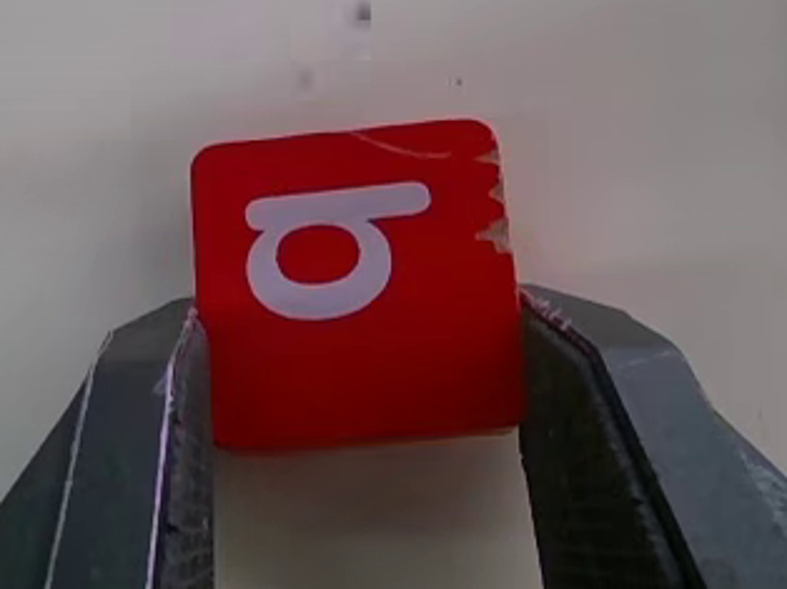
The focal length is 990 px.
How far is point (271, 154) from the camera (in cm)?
10.1
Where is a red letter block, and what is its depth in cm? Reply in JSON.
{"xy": [354, 261], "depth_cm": 9.6}
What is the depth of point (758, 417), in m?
0.10
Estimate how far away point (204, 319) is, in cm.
9.6
